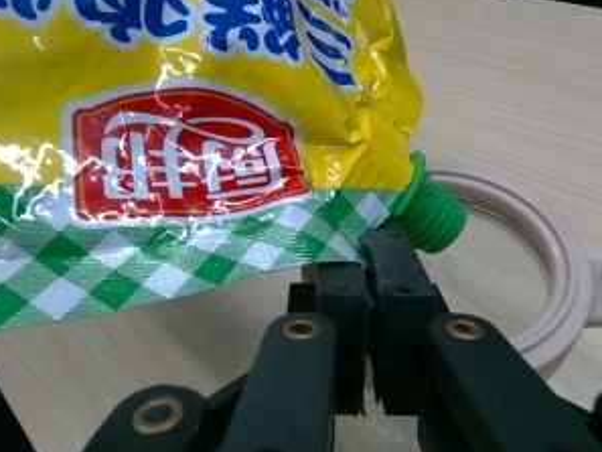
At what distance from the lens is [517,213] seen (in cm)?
12.9

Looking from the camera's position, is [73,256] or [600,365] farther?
[600,365]

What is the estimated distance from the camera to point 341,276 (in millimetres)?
86

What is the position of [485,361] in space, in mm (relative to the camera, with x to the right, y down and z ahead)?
(27, 20, 62)

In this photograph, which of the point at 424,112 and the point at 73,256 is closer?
the point at 73,256

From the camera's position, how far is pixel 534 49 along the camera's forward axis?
40.0 cm

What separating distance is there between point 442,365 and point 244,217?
0.04m

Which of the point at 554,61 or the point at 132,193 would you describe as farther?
the point at 554,61

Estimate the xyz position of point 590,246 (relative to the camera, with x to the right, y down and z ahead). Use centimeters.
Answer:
(15.9, 1.1, 23.3)

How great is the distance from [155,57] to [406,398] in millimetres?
76

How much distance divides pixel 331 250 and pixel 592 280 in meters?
0.07

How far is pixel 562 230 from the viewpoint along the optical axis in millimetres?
121

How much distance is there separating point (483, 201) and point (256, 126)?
8.5 cm

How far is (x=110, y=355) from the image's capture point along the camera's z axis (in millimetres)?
220

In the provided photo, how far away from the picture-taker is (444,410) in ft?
0.22

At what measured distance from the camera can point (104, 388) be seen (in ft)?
0.68

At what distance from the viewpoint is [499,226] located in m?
0.14

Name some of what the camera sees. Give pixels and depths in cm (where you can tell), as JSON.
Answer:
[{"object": "bag", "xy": [142, 140], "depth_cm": 8.0}, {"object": "beige ring-shaped container", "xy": [554, 282]}, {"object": "green nub", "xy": [430, 219], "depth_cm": 11.0}]
